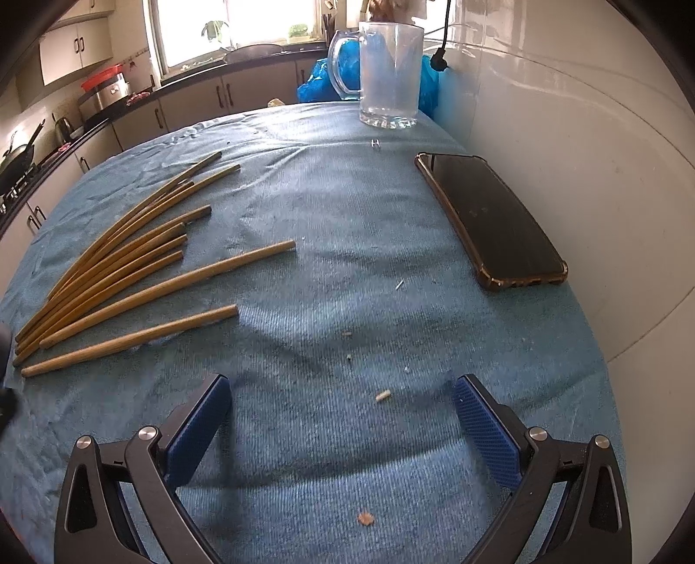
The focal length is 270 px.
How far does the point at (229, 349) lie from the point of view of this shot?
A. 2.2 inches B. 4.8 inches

B.

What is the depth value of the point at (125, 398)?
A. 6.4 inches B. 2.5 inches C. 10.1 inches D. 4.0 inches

D.

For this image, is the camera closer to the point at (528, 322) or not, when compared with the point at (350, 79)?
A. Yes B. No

A.

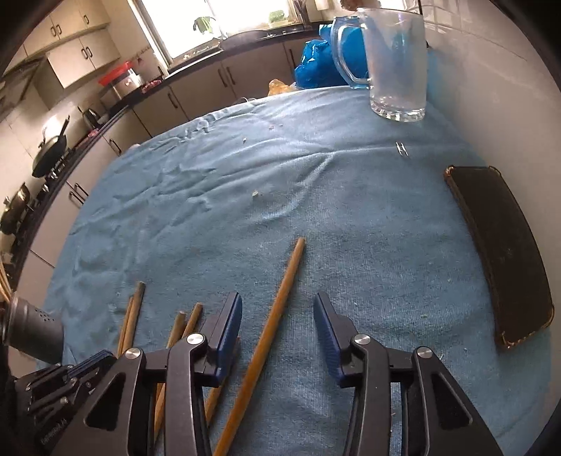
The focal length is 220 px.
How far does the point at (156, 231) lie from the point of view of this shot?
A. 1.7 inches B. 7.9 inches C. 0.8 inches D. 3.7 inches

B.

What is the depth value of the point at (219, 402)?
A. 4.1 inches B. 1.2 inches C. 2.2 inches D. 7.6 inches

A.

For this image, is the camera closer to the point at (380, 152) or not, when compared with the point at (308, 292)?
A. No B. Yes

A.

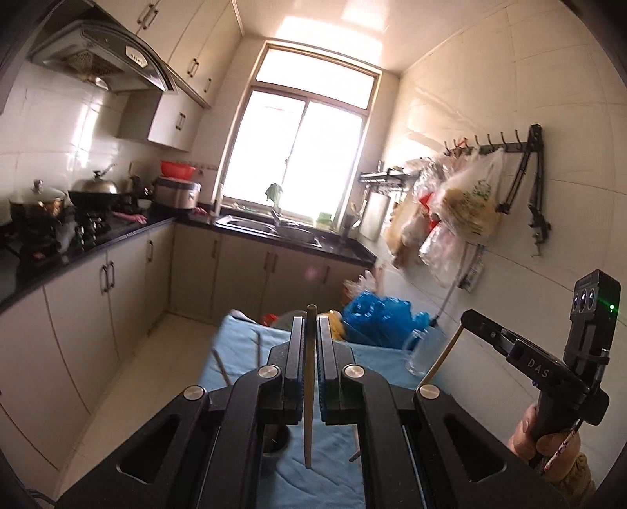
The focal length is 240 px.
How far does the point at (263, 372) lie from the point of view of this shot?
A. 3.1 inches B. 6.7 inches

A.

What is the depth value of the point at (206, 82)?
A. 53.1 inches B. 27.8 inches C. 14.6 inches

A.

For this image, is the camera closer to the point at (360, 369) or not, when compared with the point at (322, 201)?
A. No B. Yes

B.

